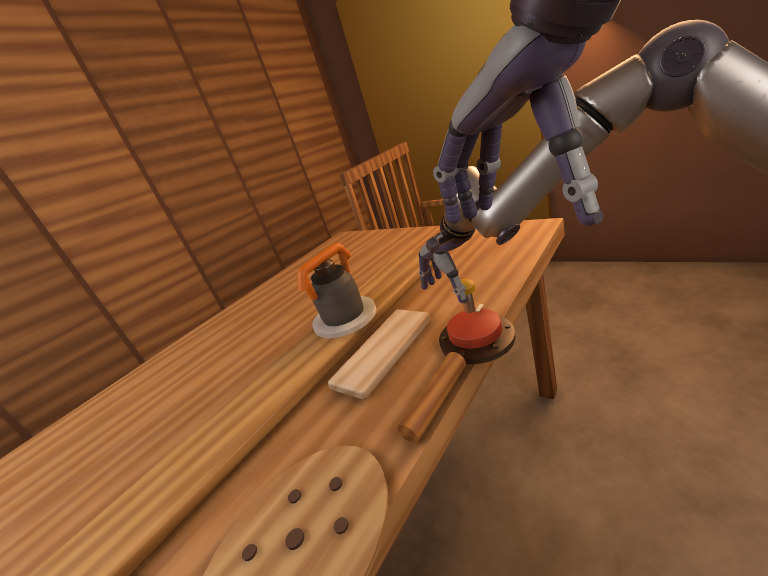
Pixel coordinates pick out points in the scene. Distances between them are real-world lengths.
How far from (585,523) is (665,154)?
1.839 meters

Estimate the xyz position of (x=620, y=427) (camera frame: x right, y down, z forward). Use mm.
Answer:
(890, 525, 1398)

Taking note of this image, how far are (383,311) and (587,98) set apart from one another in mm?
712

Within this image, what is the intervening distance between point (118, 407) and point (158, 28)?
75.29 inches

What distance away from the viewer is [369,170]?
1958mm

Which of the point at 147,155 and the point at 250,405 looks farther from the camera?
the point at 147,155

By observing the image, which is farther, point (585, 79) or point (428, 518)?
point (585, 79)

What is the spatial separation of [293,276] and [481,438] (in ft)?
3.402

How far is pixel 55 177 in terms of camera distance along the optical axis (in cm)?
162.3

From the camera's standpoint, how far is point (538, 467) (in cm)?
135.8

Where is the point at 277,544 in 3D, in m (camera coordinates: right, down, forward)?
(-0.160, 0.384, 0.557)

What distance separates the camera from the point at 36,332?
1599 mm

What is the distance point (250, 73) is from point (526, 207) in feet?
7.790

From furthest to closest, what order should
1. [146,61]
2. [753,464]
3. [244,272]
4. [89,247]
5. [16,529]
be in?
[244,272] → [146,61] → [89,247] → [753,464] → [16,529]

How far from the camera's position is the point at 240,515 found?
0.620 meters

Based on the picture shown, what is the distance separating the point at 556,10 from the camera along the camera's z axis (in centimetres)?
21.4

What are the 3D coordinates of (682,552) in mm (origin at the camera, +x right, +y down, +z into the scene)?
(827, 733, 1030)

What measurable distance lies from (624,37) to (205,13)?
2.207 m

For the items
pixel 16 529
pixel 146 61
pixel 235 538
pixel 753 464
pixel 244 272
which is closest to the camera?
pixel 235 538

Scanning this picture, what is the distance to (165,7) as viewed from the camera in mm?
1925

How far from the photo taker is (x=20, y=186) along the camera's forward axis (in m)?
1.539

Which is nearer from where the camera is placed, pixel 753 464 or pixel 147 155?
pixel 753 464

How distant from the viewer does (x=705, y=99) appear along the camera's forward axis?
1.383ft
